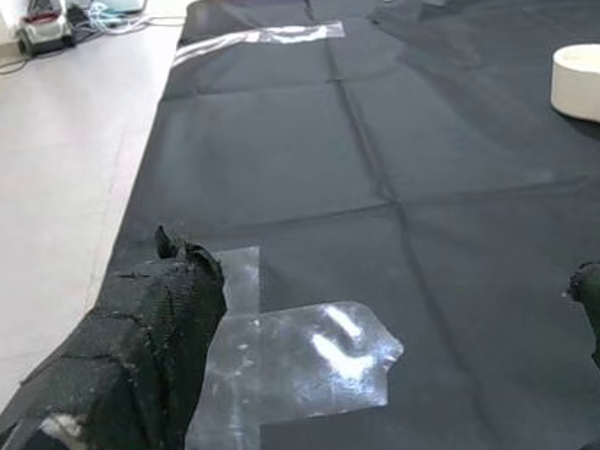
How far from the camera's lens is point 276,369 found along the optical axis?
23.7 cm

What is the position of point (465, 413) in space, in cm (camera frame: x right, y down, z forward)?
(5.8, 6.6, 20.4)

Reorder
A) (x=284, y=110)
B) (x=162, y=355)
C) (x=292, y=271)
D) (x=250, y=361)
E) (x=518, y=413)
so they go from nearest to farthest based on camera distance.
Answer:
(x=162, y=355) → (x=518, y=413) → (x=250, y=361) → (x=292, y=271) → (x=284, y=110)

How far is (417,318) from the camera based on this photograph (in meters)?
0.245

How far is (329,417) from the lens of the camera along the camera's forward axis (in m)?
0.217

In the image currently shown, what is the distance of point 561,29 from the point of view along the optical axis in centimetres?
54.1

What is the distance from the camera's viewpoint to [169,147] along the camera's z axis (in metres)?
0.411

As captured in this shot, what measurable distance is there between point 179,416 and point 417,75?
430mm

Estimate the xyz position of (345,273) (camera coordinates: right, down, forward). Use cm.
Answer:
(2.2, 2.3, 27.7)

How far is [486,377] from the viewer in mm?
213

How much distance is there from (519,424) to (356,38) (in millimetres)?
455

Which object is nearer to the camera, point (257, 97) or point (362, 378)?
point (362, 378)

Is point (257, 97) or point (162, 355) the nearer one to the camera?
point (162, 355)

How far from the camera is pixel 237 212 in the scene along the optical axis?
332 mm

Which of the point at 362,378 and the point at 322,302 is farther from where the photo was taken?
the point at 322,302

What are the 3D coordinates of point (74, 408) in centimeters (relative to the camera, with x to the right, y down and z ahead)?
(-2.3, 1.9, 6.5)

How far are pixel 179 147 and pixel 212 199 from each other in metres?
0.080

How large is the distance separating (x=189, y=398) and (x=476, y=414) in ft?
0.460

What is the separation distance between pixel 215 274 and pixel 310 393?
5.24 inches

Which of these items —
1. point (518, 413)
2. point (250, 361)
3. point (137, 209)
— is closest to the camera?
point (518, 413)

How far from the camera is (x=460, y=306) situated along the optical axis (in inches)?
9.60

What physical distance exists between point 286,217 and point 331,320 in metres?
0.084

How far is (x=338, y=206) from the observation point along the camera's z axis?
323mm
